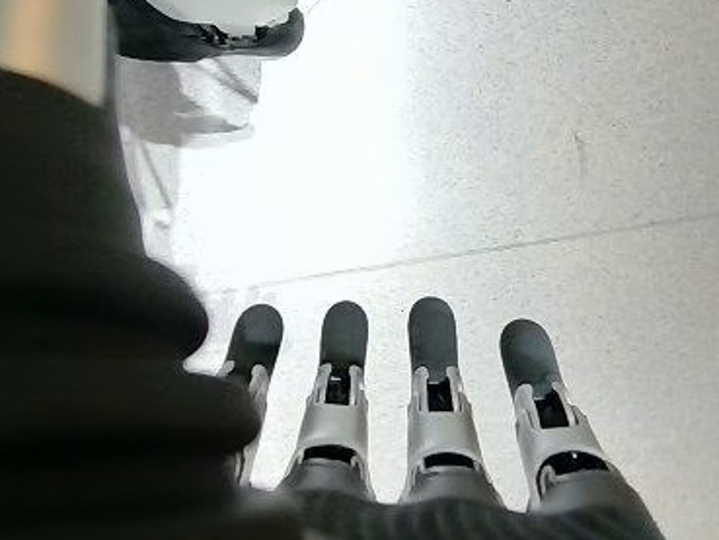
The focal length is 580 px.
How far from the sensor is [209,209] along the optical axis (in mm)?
498

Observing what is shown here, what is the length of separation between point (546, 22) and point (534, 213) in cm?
16.5

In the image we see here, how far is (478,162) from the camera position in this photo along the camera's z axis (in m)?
0.510

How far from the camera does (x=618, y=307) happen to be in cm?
54.4

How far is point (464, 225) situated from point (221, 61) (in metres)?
0.254

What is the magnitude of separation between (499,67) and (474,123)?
0.052m

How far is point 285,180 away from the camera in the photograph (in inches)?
19.68

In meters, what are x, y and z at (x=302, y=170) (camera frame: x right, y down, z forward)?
(-0.049, -0.087, 0.500)

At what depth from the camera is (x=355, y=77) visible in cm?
48.8

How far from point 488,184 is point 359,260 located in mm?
134

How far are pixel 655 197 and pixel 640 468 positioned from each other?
0.874 feet

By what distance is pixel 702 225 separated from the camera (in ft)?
1.744

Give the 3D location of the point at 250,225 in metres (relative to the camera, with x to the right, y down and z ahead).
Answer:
(-0.095, -0.039, 0.504)

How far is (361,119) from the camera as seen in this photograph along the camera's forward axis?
49.6 centimetres

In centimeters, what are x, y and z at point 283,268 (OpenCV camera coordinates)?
(-6.7, -0.2, 51.4)

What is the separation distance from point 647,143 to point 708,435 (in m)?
0.295

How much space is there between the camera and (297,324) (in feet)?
1.720

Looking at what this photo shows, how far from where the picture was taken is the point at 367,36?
48.2cm
